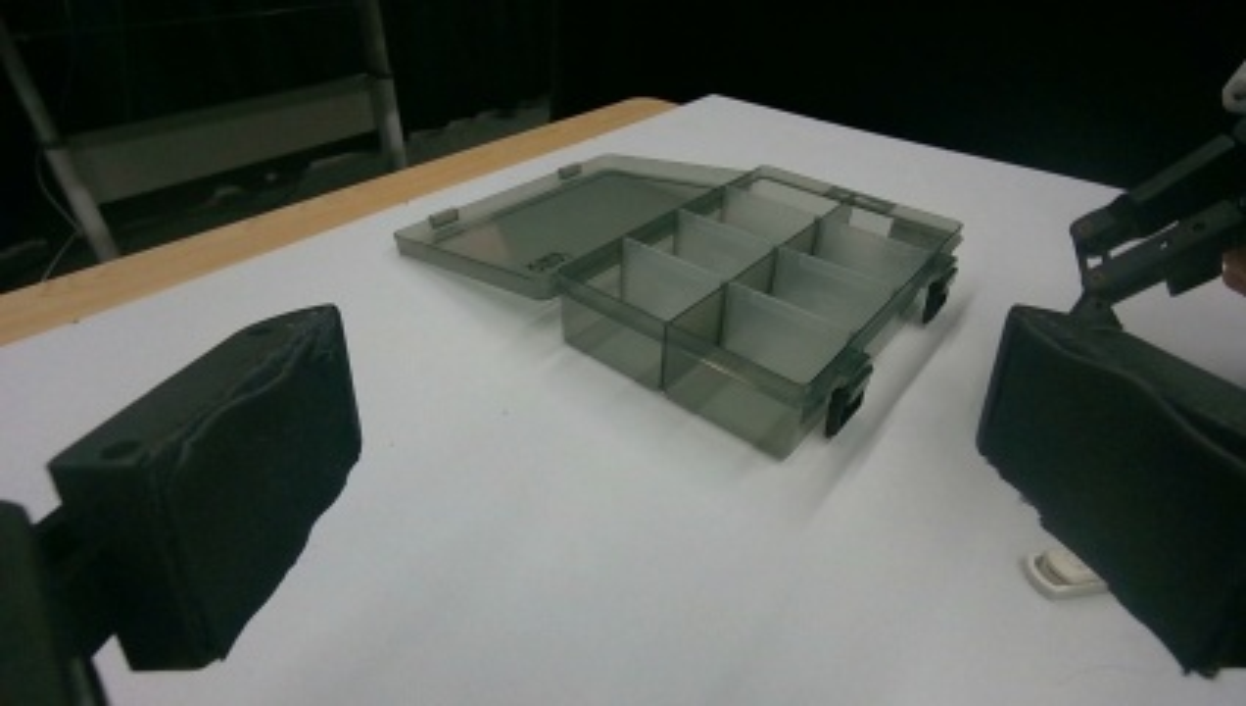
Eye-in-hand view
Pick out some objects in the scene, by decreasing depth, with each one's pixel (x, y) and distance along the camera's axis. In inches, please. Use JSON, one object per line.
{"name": "gray plastic compartment box", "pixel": [759, 301], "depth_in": 11.4}
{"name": "white plastic object", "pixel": [1059, 575], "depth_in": 8.7}

